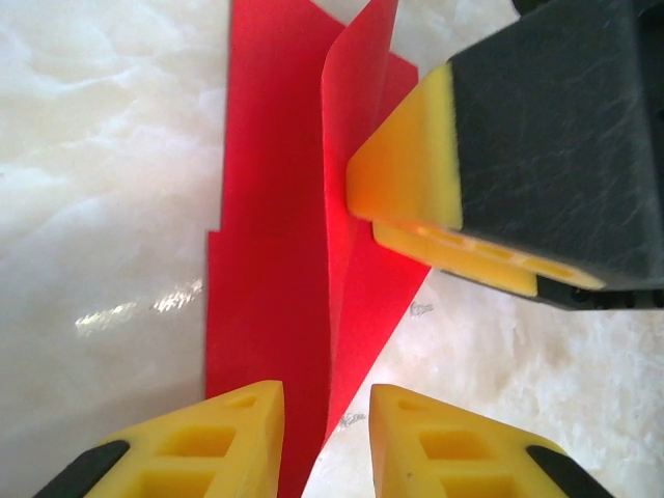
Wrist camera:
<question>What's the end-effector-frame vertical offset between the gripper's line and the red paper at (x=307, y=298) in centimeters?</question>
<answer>Up 0.4 centimetres.</answer>
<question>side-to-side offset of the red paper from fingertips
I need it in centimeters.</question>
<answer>Left 0.7 centimetres.</answer>
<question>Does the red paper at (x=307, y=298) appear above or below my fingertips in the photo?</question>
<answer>Above.</answer>
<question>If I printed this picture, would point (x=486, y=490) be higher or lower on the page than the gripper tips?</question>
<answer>Lower.</answer>
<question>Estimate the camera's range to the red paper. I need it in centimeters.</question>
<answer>Roughly 12.5 centimetres.</answer>
